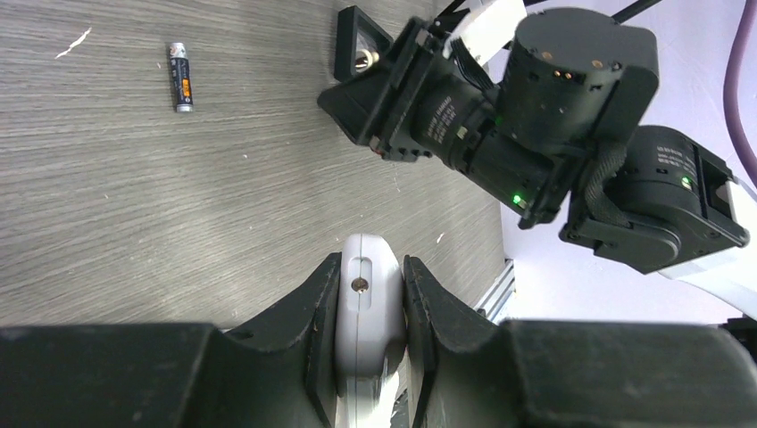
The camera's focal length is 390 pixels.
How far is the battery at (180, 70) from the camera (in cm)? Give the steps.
Real size ≈ 4.2 cm
Opposite edges: (177, 43), (185, 111)
Size in the image = √((185 - 177)² + (111 - 43)²) = 68 px
Distance from the camera = focal length × real size / size in the image = 390 × 4.2 / 68 = 24.1 cm
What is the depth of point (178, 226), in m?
0.242
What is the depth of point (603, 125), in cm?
19.6
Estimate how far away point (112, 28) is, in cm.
21.3
